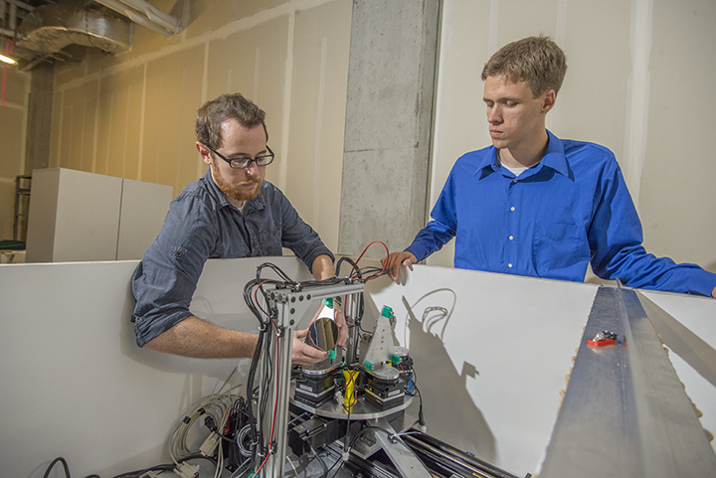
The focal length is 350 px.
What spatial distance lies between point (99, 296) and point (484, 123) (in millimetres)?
2128

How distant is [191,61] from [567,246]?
13.7 ft

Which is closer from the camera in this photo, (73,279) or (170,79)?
(73,279)

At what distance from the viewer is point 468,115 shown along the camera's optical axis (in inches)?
87.9

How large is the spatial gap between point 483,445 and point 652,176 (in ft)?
5.19

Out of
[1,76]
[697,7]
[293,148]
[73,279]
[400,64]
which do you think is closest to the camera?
[73,279]

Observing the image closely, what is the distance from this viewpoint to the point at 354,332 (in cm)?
119

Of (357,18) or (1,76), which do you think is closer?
(357,18)

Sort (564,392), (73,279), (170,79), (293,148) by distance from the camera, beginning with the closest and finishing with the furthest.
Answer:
(564,392) < (73,279) < (293,148) < (170,79)

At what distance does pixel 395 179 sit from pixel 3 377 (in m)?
1.98

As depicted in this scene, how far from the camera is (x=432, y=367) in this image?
52.9 inches

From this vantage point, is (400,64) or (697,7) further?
(400,64)

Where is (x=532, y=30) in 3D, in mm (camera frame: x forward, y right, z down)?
(2027, 1008, -1206)

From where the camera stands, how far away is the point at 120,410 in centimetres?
114

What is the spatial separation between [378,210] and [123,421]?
5.69 feet

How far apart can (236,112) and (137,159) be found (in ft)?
12.4

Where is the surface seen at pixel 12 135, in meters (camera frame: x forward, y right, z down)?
(5.18, -5.09, -1.52)

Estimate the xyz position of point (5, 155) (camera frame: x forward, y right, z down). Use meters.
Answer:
(5.11, -5.13, -1.21)

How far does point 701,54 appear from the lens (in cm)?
167

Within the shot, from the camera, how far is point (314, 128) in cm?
300

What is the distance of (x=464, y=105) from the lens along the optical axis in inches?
88.4

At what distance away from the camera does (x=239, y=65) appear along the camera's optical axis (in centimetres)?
347

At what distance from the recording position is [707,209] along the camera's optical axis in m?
1.67
